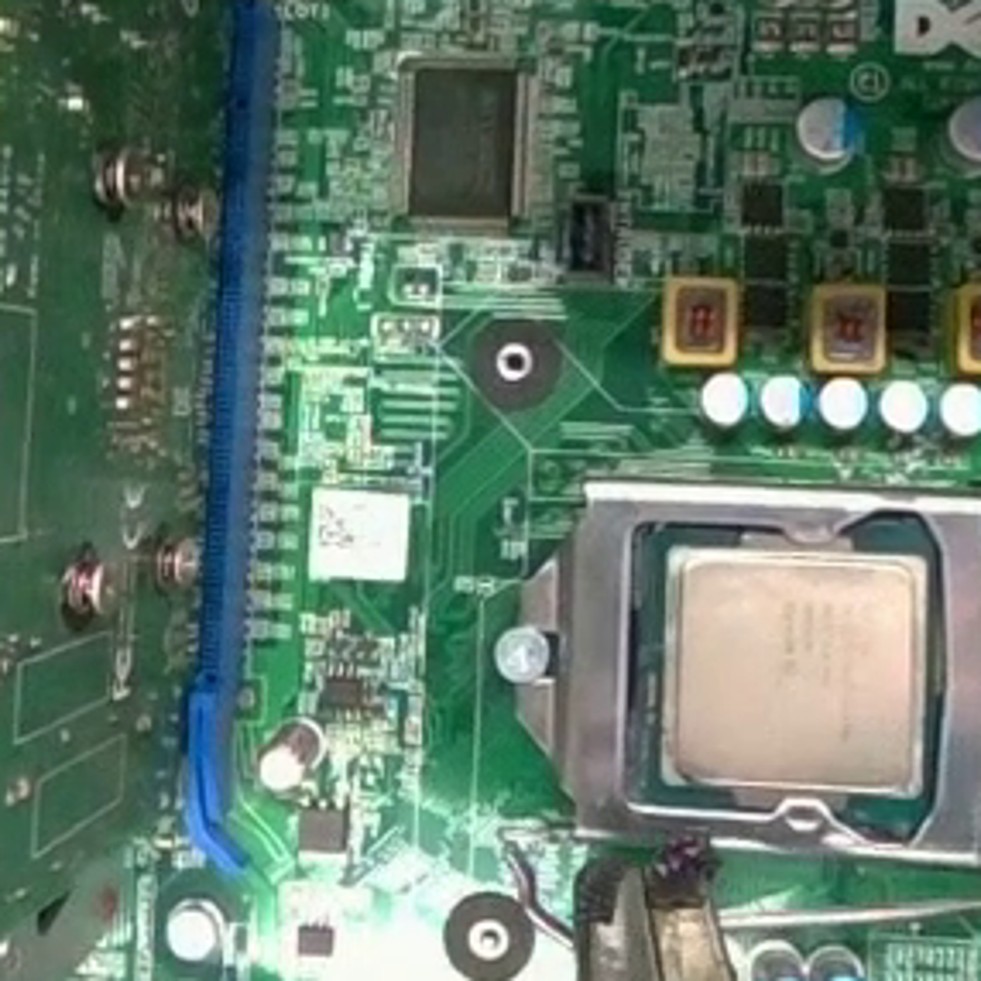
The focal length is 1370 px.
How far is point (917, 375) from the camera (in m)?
0.174
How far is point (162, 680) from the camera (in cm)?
15.9
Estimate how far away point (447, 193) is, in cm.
18.1
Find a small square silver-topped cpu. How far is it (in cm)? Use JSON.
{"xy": [794, 643], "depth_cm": 17.0}
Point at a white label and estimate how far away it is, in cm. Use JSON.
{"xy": [358, 529], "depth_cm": 18.0}
